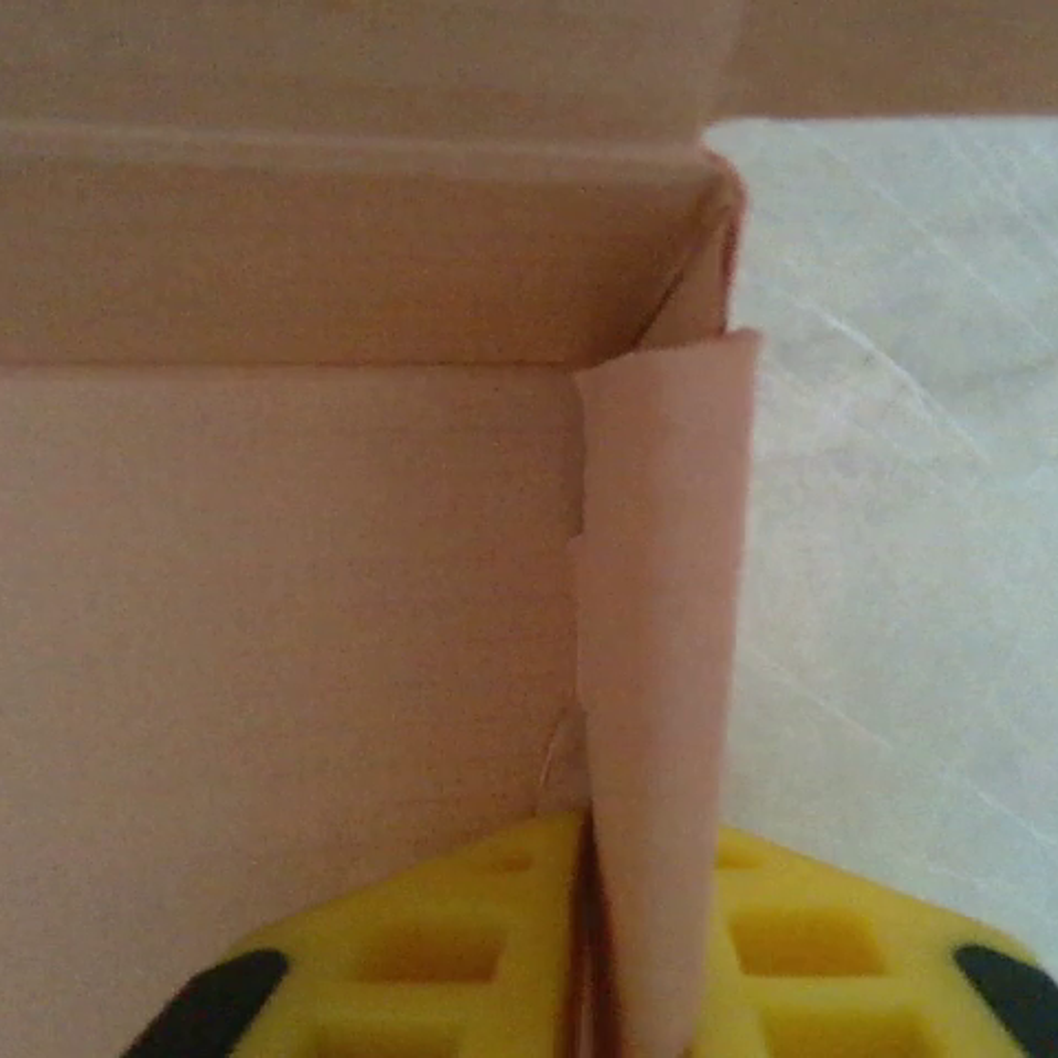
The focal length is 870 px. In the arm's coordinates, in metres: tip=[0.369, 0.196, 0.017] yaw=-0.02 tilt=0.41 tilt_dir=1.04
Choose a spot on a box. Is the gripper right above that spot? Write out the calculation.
Box: at (267, 274)
Where the gripper would land: (616, 858)
Offset right in the picture: about -0.031 m
Offset up in the picture: about 0.059 m
Picture right, in the arm's axes = (cos(yaw), sin(yaw)) = (cos(-0.02), sin(-0.02)) = (1.000, -0.020)
Picture up, in the arm's axes = (-sin(yaw), cos(yaw)) = (0.020, 1.000)
Move = offset right * picture right + offset up * picture up = -0.031 * (1.000, -0.020) + 0.059 * (0.020, 1.000) = (-0.030, 0.060) m
Target = tip + move = (0.369, 0.196) + (-0.030, 0.060) = (0.339, 0.256) m
Length of the move = sqrt((-0.030)^2 + 0.060^2) = 0.067 m
Lined up (within 0.02 m)? 0.067 >= 0.02, so no
